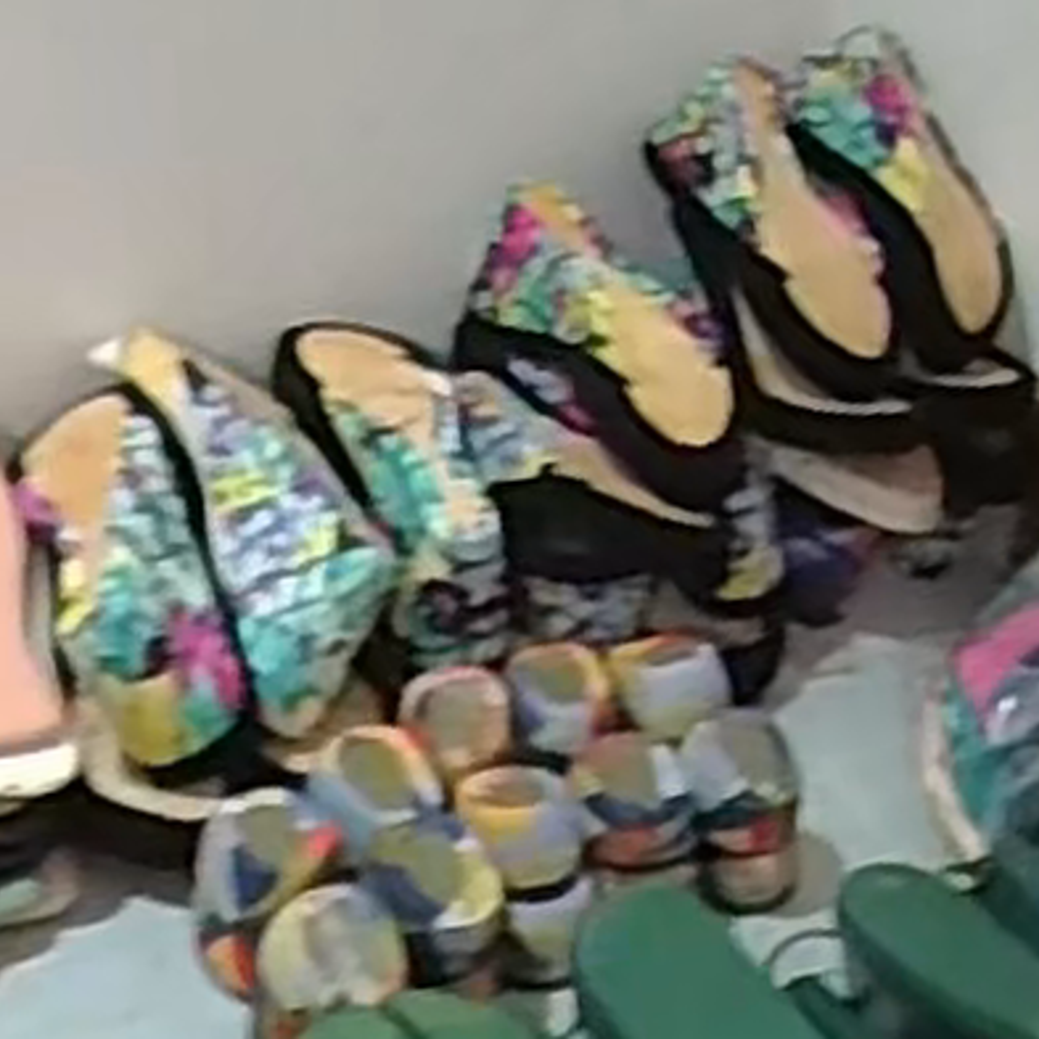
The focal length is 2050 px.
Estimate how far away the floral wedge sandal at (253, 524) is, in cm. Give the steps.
Edges: (134, 330), (317, 729)
True size ≈ 21.1 cm
Size in pixels = √((317 - 134)² + (729 - 330)²) = 439 px
Depth = focal length × true size / size in pixels = 2050 × 21.1 / 439 = 98.5 cm
